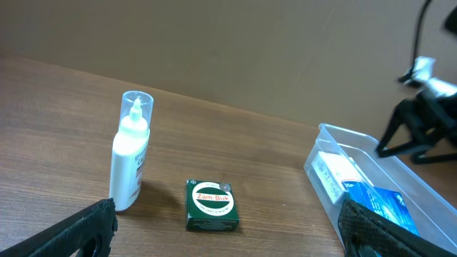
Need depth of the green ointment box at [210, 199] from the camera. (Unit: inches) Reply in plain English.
It's 11.6 inches away.
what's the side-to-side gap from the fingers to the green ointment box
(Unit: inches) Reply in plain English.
0.9 inches to the left, roughly.
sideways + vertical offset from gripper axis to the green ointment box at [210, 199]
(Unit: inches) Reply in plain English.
Move 0.9 inches to the left and 5.4 inches down.
